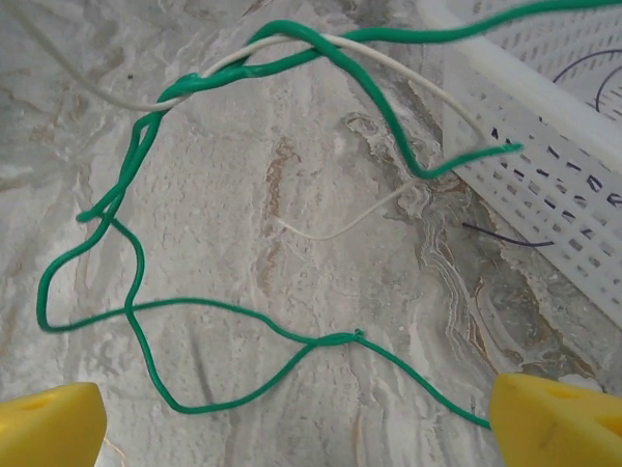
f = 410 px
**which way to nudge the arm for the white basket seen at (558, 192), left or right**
right

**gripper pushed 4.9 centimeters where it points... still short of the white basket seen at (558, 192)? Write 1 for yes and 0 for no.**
1

